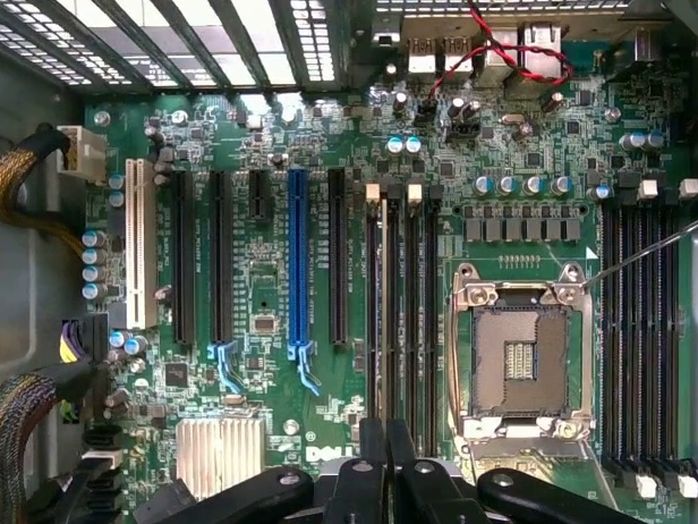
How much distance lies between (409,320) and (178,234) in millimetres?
128

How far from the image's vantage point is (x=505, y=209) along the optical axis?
0.234 metres

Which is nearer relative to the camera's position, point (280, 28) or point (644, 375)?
point (280, 28)

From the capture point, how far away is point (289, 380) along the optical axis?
237 mm

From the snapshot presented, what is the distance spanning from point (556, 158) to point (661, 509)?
19.5cm

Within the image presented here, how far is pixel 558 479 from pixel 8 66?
33.4 cm

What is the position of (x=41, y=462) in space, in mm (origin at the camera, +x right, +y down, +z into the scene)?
(-154, 101, 220)

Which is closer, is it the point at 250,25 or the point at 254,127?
the point at 250,25

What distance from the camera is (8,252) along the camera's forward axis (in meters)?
0.195

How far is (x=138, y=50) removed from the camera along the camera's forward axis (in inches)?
7.59

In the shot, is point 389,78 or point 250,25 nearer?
point 250,25

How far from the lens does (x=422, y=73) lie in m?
0.222

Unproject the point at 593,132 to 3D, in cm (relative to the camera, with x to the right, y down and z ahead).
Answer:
(12.9, -6.9, 23.4)

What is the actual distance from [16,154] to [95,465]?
6.05 inches

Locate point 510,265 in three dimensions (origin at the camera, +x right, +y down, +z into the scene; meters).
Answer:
(0.085, 0.002, 0.235)

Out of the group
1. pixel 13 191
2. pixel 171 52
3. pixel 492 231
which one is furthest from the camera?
pixel 492 231

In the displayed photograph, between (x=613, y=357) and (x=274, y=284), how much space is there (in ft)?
0.598

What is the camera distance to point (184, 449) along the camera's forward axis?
228mm

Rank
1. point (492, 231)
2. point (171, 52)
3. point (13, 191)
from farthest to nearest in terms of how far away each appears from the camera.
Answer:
point (492, 231), point (171, 52), point (13, 191)

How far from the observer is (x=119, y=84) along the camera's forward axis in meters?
0.226

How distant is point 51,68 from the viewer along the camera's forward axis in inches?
8.12

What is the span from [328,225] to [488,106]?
10.6 cm

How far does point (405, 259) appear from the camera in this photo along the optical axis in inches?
9.26
